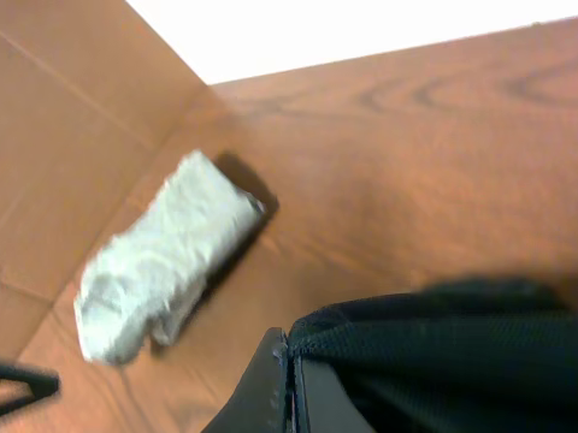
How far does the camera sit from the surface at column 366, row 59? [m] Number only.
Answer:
0.601
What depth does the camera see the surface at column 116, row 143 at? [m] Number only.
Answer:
0.828
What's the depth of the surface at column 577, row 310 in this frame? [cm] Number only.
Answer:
27.7
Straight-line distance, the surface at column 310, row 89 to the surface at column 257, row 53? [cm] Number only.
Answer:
17.2
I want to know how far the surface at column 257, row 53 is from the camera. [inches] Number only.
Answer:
29.5
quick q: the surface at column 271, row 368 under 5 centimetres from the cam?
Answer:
no
